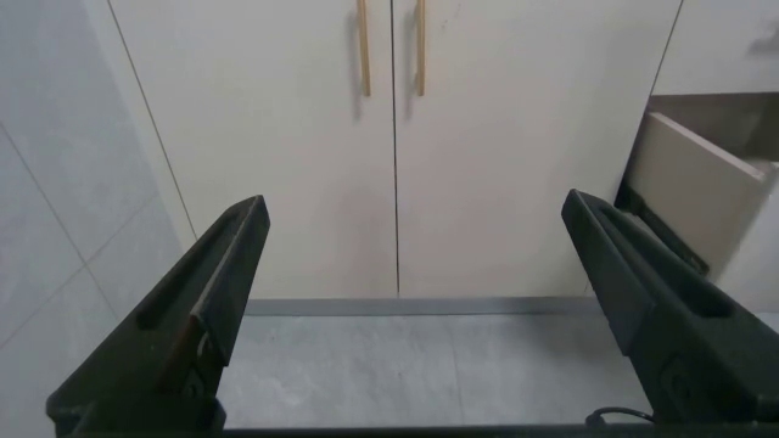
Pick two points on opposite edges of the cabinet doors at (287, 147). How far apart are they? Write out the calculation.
Physical size ≈ 39.3 cm
Edges: (164, 150), (393, 145)
Size in pixels = √((393 − 164)² + (150 − 145)²) = 229 px
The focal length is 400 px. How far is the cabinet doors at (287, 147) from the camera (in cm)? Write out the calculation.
Distance = focal length × physical size ÷ size in pixels = 400 × 39.3 ÷ 229 = 68.6 cm
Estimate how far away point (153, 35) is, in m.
0.572
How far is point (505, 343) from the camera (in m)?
0.928
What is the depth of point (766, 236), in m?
0.502
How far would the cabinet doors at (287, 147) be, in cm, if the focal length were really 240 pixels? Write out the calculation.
Distance = focal length × physical size ÷ size in pixels = 240 × 39.3 ÷ 229 = 41.2 cm
